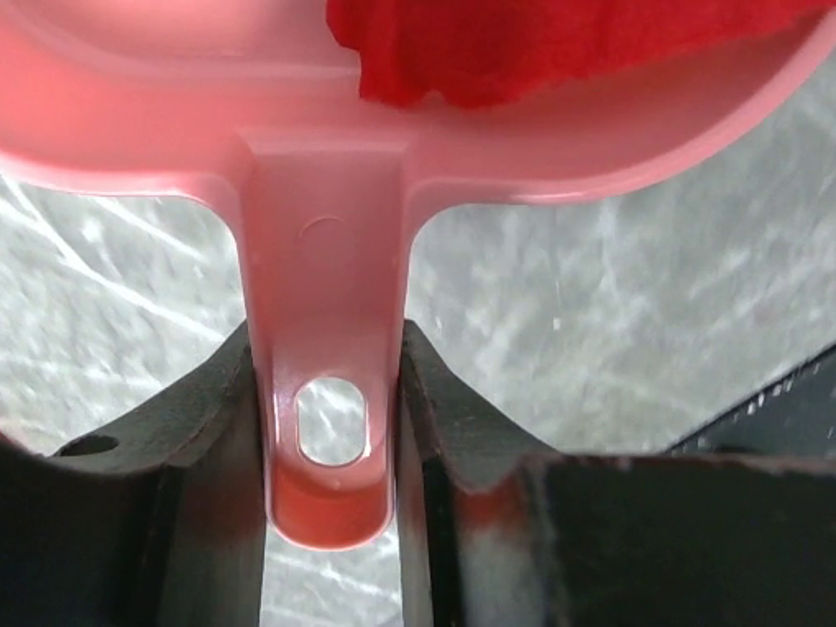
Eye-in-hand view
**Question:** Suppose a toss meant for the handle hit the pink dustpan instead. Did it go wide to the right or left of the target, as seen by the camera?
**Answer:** Left.

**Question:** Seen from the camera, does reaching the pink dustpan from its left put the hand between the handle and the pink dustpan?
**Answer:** No.

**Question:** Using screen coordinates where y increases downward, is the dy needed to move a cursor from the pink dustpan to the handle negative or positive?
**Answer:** Positive.

